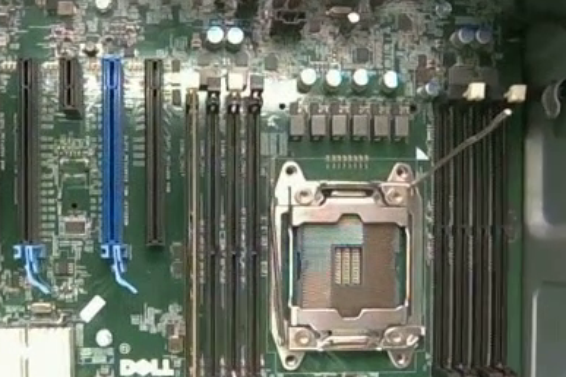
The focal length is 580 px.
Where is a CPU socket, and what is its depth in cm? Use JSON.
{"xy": [347, 240], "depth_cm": 28.8}
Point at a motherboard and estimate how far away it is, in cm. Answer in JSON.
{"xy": [220, 237], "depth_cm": 28.7}
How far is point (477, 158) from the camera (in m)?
0.290
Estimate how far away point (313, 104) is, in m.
0.289
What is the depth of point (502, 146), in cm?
29.1
